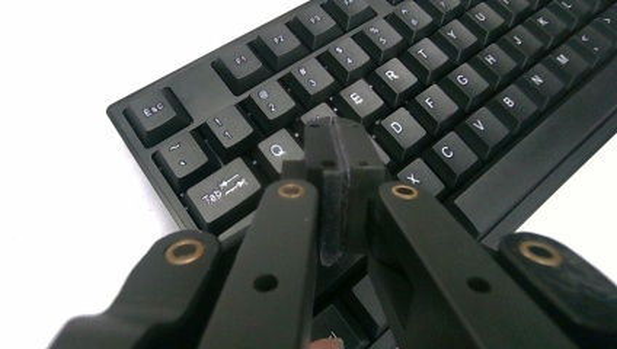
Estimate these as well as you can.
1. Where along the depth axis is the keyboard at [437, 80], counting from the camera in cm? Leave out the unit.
13.3
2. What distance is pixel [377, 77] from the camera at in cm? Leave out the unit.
12.7
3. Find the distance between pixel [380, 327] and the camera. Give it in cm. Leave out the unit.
9.6
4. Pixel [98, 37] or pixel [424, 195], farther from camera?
pixel [98, 37]
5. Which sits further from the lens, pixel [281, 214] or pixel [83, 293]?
pixel [83, 293]
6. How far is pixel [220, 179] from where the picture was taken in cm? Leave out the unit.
10.7
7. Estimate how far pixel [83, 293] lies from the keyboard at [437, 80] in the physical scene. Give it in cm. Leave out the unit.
15.7
